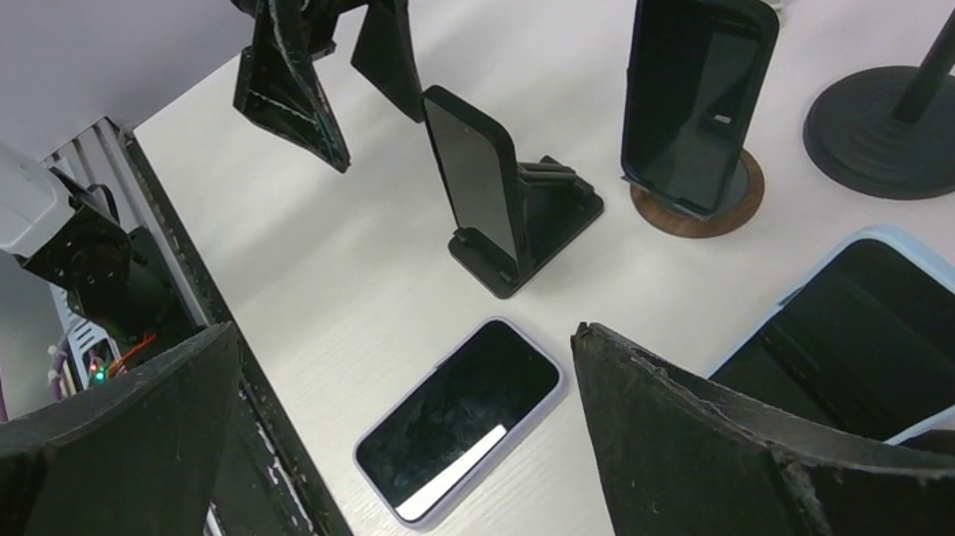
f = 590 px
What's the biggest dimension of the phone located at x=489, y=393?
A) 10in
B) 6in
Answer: B
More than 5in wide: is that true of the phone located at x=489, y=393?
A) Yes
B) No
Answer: B
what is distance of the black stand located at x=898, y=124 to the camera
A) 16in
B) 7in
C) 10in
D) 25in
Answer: A
